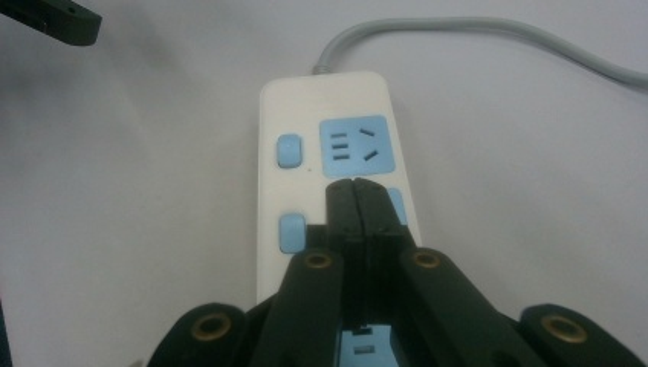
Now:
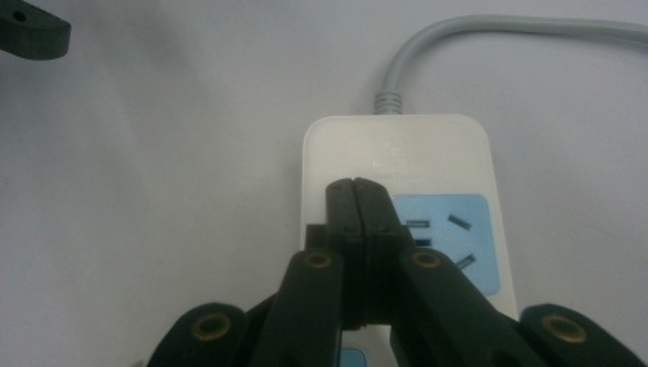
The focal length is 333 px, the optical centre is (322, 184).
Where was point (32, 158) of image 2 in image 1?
[59, 135]
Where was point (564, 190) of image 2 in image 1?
[455, 126]
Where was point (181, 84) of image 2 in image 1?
[172, 78]
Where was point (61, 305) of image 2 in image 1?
[83, 233]
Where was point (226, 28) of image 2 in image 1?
[206, 39]
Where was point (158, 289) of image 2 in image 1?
[157, 216]
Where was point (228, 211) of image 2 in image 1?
[210, 159]
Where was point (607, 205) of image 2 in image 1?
[485, 133]
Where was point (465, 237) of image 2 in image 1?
[371, 141]
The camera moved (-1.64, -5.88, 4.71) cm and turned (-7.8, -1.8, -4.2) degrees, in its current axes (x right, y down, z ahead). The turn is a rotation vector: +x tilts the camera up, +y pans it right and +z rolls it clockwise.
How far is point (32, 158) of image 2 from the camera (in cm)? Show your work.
In image 1: (59, 135)
Lens distortion: small
With the camera's turn undone = (59, 135) rotated by (7.8, 1.8, 4.2) degrees = (73, 70)
Disparity in y = 70 - 158 = -88 px
Pixels from centre = 70 - 184 = -114 px
Depth = (focal length × move down - pixels from centre × move ahead) / disparity = (333 × (-5.88) - (-114) × 4.71) / (-88) = (-1958.04 - (-536.94)) / (-88) = -1421.1 / (-88) = 16.1 cm
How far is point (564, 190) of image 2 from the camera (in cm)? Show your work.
In image 1: (455, 126)
Lens distortion: small
With the camera's turn undone = (455, 126) rotated by (7.8, 1.8, 4.2) degrees = (478, 88)
Disparity in y = 88 - 190 = -102 px
Pixels from centre = 88 - 184 = -96 px
Depth = (focal length × move down - pixels from centre × move ahead) / disparity = (333 × (-5.88) - (-96) × 4.71) / (-102) = (-1958.04 - (-452.16)) / (-102) = -1505.88 / (-102) = 14.8 cm
